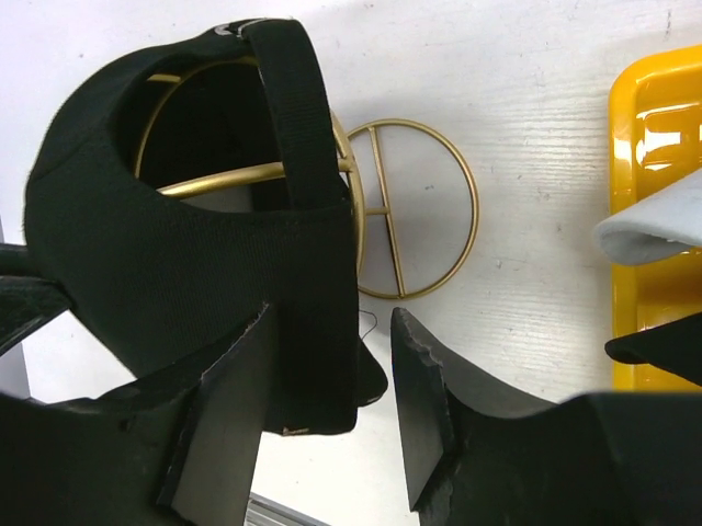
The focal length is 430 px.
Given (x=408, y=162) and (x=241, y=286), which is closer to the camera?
(x=241, y=286)

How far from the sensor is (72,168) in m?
0.156

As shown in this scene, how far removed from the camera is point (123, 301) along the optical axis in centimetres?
16.0

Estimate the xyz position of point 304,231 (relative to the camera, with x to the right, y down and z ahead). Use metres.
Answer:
(-0.015, -0.012, 0.142)

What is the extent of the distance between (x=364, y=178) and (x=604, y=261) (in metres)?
0.185

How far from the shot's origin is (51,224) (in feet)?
0.533

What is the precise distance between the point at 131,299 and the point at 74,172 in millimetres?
51

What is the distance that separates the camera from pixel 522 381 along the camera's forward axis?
1.052ft

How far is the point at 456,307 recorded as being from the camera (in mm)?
335

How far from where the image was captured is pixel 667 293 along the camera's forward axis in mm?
264

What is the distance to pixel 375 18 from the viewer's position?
12.75 inches

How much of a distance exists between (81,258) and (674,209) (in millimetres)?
202

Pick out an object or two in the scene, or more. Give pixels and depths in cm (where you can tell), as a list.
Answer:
- gold wire stand (386, 209)
- white brim (658, 225): 12.9 cm

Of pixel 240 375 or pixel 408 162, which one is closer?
pixel 240 375

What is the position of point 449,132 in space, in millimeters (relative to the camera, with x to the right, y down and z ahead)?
(72, -101, 314)

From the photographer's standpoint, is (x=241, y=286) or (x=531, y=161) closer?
(x=241, y=286)

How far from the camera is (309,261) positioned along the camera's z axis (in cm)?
14.5

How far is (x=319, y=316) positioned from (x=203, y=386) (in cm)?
7.4
